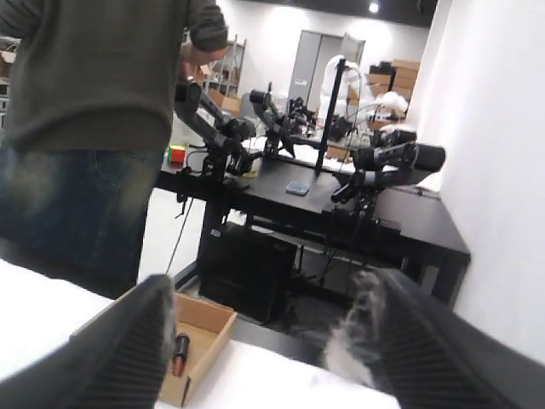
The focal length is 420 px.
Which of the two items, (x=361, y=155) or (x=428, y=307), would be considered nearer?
(x=428, y=307)

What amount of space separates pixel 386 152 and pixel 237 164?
535mm

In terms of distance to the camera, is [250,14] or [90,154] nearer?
[90,154]

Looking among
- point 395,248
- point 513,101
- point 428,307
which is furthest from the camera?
point 395,248

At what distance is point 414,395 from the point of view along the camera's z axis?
93mm

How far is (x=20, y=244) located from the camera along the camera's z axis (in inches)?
29.37

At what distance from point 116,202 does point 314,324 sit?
132.6cm

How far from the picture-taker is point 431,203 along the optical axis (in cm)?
195.4

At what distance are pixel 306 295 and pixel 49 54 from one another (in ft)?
6.01

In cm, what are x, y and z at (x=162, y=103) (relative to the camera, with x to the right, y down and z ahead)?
(-28.8, -21.1, 108.7)

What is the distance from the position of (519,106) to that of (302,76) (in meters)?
5.39

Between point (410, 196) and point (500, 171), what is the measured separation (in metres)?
0.85

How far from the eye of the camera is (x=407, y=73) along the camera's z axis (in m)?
4.51

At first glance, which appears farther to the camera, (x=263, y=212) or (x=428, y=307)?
(x=263, y=212)

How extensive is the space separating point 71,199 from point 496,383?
110.5 cm

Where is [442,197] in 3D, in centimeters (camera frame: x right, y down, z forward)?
(84.5, 6.3, 209.2)

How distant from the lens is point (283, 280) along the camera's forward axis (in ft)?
6.69

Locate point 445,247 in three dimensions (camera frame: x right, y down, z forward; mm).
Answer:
(532, 193, 1291)

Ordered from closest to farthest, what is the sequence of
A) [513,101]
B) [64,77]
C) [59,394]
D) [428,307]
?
1. [59,394]
2. [428,307]
3. [64,77]
4. [513,101]

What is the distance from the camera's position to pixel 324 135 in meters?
2.19

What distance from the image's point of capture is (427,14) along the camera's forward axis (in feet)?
19.27

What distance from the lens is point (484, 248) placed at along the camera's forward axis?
1.16 metres

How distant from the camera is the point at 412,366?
0.308 feet
